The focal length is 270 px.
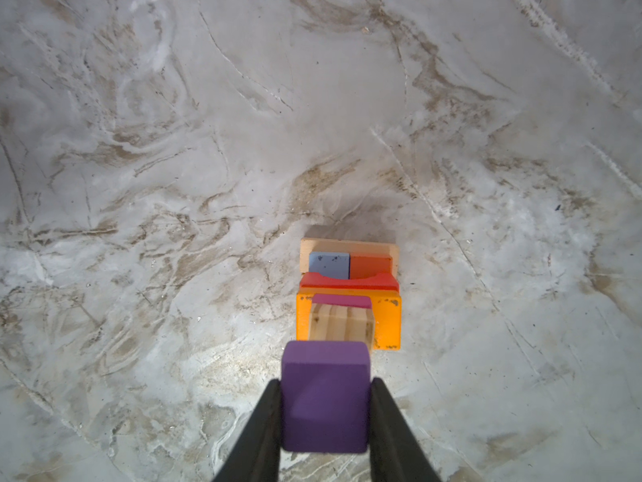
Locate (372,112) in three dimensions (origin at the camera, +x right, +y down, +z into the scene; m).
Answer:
(0.040, -0.093, 0.207)

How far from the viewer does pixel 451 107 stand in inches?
7.95

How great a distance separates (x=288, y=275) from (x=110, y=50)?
0.223 meters

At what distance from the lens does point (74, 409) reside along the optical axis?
0.255 metres

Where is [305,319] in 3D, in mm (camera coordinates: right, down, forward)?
(-8, 40, 148)

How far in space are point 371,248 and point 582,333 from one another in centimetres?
17.9

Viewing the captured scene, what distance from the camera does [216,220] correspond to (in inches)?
8.91

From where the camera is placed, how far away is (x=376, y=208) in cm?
21.4

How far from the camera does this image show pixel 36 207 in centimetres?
23.9

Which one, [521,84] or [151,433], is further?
[151,433]

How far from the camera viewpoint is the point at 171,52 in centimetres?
21.7

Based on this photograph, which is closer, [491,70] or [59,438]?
[491,70]

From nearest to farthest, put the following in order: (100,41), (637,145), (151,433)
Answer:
(637,145), (100,41), (151,433)

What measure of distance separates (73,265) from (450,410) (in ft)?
1.126

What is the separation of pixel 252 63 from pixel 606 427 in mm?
391

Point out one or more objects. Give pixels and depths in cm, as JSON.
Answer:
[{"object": "purple cube", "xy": [324, 401], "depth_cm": 8.8}, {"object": "tan cube", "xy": [341, 328], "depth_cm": 11.9}]

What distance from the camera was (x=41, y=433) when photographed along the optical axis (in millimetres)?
260

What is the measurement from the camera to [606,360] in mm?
209
